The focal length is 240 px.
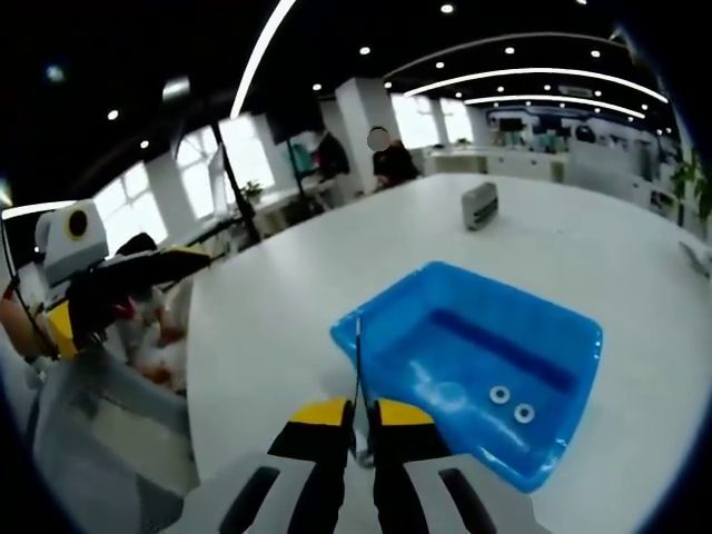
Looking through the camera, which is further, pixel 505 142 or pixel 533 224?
pixel 505 142

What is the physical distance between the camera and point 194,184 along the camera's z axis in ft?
9.623

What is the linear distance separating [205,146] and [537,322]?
4.441m

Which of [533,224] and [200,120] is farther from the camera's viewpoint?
[200,120]

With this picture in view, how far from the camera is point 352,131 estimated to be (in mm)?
3442

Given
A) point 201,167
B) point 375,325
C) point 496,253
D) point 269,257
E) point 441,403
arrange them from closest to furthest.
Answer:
point 441,403 < point 375,325 < point 496,253 < point 269,257 < point 201,167

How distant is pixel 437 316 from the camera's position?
221mm

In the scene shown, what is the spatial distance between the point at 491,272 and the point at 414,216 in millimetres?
296

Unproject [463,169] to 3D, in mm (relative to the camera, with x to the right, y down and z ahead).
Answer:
(1315, -1448, 2520)

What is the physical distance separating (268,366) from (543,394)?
0.255m

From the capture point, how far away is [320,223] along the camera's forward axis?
680 mm

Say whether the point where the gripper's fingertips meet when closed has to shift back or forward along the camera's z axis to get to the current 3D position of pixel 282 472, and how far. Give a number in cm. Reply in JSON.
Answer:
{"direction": "back", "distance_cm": 8.1}

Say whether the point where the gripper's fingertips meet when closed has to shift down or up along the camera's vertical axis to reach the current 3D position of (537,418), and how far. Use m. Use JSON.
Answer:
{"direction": "down", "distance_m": 0.032}

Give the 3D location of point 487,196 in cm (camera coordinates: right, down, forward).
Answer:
(24.4, -16.7, 37.7)

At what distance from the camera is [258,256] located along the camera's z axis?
56.9 cm

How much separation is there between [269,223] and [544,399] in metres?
2.969

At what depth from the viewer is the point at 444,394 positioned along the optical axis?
154mm

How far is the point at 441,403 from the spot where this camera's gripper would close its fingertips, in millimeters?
65

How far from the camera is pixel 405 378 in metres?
0.175

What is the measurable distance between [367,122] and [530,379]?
394.4 cm

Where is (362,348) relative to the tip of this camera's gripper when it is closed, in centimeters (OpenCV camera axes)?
(-0.2, -0.9, 6.3)

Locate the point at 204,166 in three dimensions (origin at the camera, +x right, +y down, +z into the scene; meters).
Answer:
(-2.561, -1.952, 2.922)

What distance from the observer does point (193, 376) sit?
0.229 m

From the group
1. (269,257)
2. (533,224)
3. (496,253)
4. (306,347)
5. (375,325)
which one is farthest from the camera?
(269,257)

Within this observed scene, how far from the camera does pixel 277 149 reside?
3497 mm

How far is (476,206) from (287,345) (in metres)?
0.369
